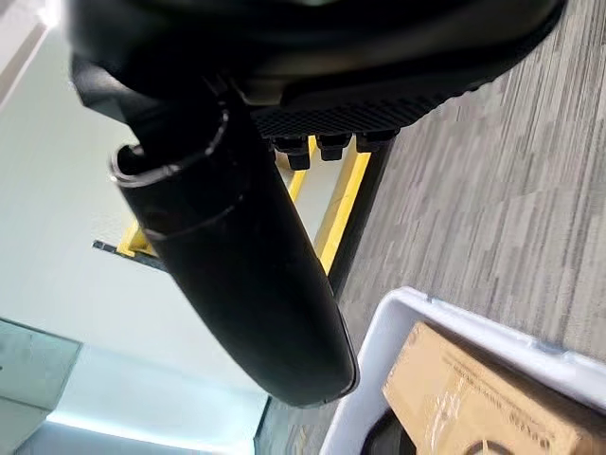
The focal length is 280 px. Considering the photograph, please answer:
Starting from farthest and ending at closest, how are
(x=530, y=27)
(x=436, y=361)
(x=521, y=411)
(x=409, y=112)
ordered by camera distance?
(x=436, y=361) > (x=521, y=411) > (x=409, y=112) > (x=530, y=27)

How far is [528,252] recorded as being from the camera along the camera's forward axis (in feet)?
2.37

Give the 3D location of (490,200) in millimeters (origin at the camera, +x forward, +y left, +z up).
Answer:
(908, -606, 116)

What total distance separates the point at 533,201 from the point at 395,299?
0.61 m

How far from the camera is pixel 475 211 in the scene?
95.4 cm

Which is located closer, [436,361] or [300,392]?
[300,392]

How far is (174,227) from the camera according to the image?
48 mm

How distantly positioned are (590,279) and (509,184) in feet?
1.24

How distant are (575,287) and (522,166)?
0.40m

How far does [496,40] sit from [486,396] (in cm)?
37.7

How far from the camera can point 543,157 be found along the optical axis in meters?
0.78

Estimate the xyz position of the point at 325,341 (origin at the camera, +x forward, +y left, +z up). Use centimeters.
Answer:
(6.6, -0.6, -2.4)

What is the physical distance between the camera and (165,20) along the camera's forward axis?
4.0 centimetres

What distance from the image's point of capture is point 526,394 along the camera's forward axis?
10.61 inches

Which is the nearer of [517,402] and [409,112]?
[409,112]

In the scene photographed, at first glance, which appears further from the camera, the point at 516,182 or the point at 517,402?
the point at 516,182

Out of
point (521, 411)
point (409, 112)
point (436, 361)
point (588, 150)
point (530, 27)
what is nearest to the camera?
point (530, 27)

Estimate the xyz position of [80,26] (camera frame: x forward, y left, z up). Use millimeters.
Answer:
(38, 30, 28)

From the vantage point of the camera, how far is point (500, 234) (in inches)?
32.40

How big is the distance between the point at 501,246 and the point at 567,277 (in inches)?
7.81

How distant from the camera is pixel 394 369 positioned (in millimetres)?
456

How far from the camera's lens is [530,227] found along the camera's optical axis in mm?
738

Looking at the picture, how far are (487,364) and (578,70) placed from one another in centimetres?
92.5
